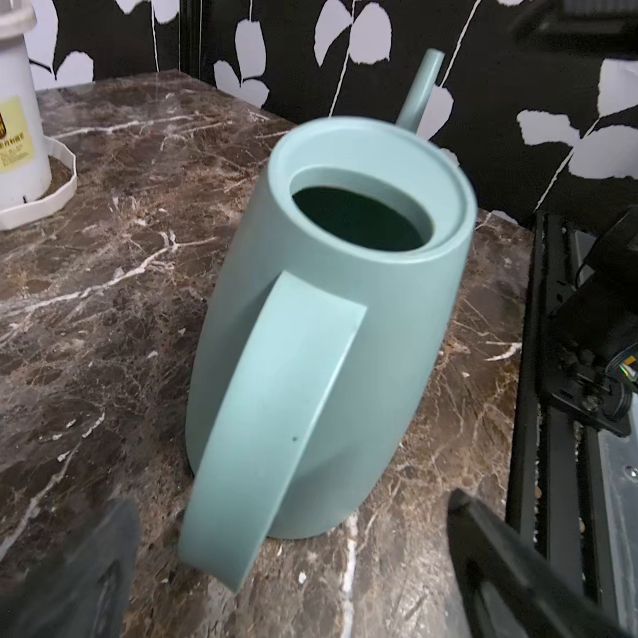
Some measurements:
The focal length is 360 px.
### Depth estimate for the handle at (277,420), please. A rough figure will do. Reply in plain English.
The handle at (277,420) has a depth from the camera of 9 cm.

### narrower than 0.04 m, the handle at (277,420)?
Yes.

